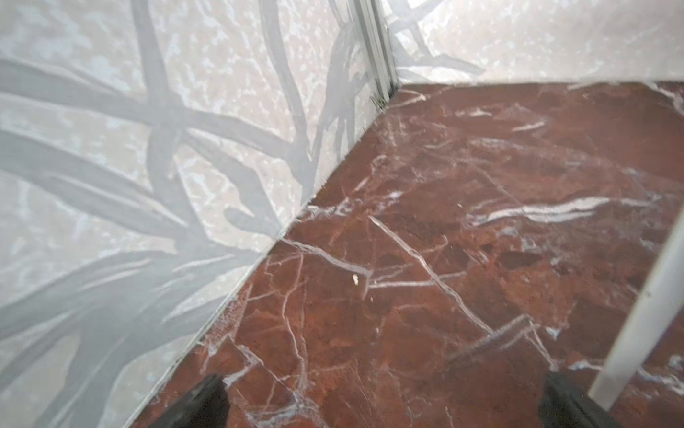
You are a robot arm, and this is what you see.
| sensor-to-shelf leg at (646, 310) distance | 7 cm |
| the point at (365, 297) behind the point at (376, 426) (depth) | 6 cm |
| farther target (the point at (74, 390), the point at (413, 291)) | the point at (74, 390) |
| which nearer the point at (135, 281) or the point at (225, 356) | the point at (225, 356) |
| point-to-point distance the point at (365, 297)–the shelf leg at (646, 310) | 19 cm |
| the point at (683, 152) depth | 22 cm |
